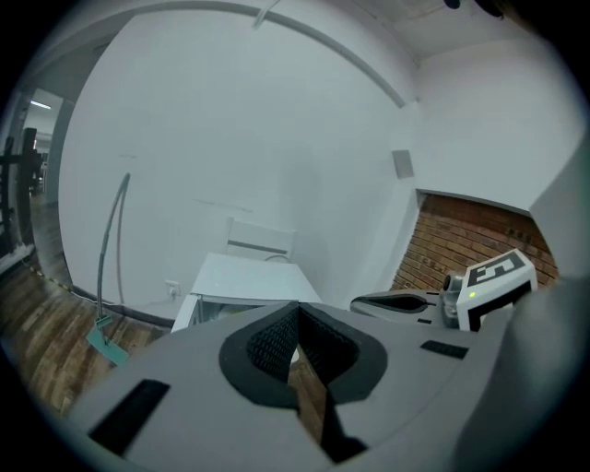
* **measured depth of the surface at <167, 209>:** 0.50 m.
* **closer to viewer the surface at <348, 253> vs the surface at <260, 160>:** The surface at <260, 160>.
* **range to the surface at <383, 192>:** 0.89 m.
* **depth to the surface at <343, 206>:** 0.80 m.
* **the surface at <213, 230> depth value:** 0.60 m.
* **viewer distance to the surface at <277, 244>:** 0.70 m.
* **measured distance the surface at <167, 209> to the surface at <213, 230>:** 0.24 m.
